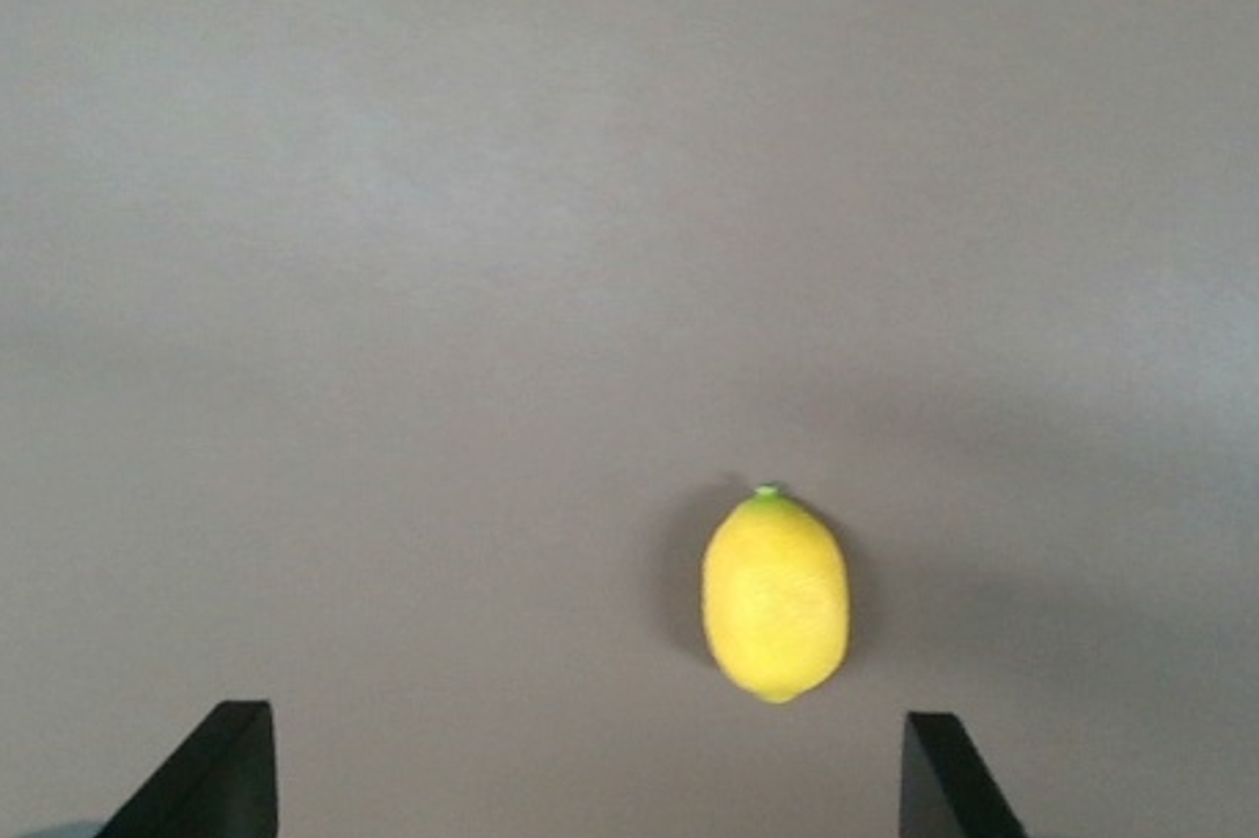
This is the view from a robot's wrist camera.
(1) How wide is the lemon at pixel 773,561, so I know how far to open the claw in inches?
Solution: 2.3 in.
